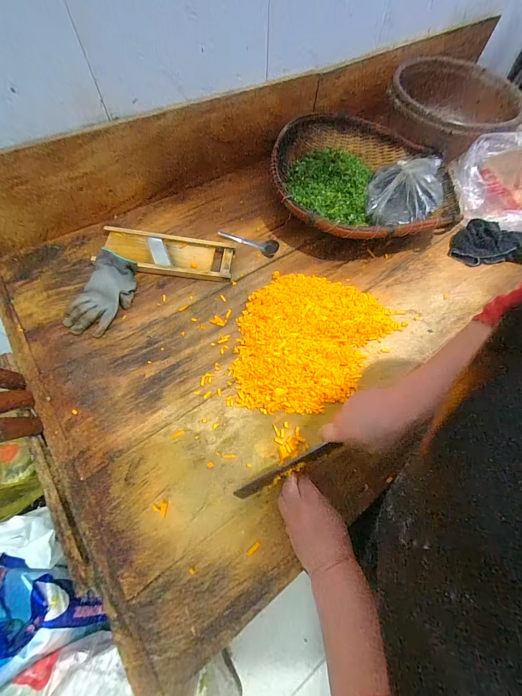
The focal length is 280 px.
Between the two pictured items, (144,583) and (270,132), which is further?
(270,132)

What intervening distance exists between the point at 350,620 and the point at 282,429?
9.46 inches

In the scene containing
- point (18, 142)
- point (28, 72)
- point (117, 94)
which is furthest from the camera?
point (117, 94)

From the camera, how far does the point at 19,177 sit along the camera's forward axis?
0.520 m

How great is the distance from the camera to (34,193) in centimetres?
55.4

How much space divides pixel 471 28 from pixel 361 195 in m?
1.092

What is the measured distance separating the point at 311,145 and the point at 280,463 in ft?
2.969

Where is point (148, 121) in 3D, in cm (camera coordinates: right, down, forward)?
(-23.5, -47.5, 57.5)

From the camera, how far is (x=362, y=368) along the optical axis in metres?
0.542

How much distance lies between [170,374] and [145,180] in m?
0.481

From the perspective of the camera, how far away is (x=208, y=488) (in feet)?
1.423

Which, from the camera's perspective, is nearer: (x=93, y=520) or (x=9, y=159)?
(x=93, y=520)

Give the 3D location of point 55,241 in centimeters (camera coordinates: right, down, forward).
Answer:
(-47.1, -24.5, 64.1)

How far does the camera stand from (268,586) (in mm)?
384

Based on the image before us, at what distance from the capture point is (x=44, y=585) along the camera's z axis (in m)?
0.598

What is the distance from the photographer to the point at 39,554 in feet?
1.727

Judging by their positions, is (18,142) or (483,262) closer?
(18,142)

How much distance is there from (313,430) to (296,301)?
0.253 meters

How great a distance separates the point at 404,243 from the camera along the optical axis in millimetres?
749

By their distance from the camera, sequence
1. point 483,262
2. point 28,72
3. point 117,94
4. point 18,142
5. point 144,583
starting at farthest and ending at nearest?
1. point 117,94
2. point 483,262
3. point 18,142
4. point 28,72
5. point 144,583

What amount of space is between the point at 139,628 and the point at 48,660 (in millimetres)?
435

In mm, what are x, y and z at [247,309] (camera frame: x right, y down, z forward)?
(-28, -83, 605)

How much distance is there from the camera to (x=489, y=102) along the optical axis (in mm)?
878
